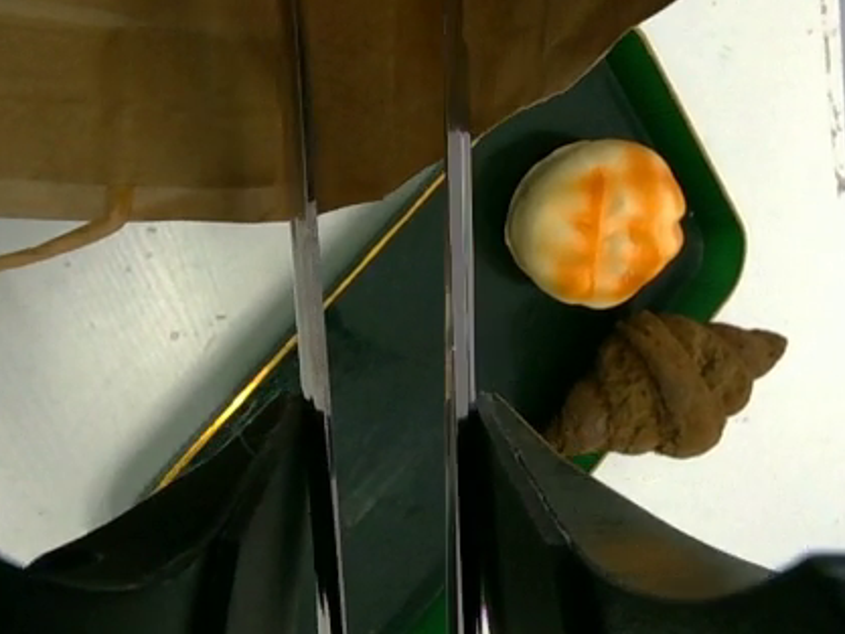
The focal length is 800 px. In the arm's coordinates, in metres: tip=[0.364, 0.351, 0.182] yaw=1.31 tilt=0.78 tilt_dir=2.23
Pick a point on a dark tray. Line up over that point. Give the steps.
Dark tray: at (538, 343)
Where the gripper would land: (155, 208)
Gap right in the picture ≈ 0.178 m
Gap up in the picture ≈ -0.085 m
Picture right, in the arm's axes = (cos(yaw), sin(yaw)) = (cos(1.31), sin(1.31)) = (0.258, 0.966)
Picture up, in the arm's axes = (-sin(yaw), cos(yaw)) = (-0.966, 0.258)
Move = gap right × picture right + gap up × picture up = 0.178 × (0.258, 0.966) + (-0.085) × (-0.966, 0.258) = (0.128, 0.150) m
Target = tip + move = (0.364, 0.351) + (0.128, 0.150) = (0.492, 0.501) m
Distance to move = √(0.128² + 0.150²) = 0.197 m
Lined up already (within 0.02 m)? 0.197 ≥ 0.02, so no
